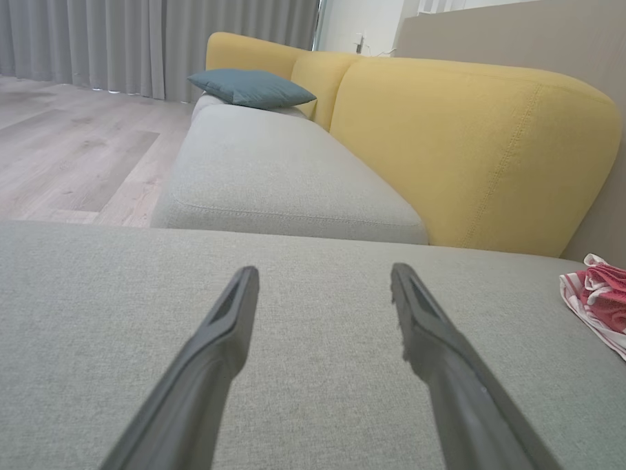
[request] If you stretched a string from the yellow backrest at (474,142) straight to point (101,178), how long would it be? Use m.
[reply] 1.410 meters
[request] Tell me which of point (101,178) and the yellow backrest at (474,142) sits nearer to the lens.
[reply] the yellow backrest at (474,142)
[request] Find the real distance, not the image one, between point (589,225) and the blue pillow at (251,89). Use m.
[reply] 1.426 meters
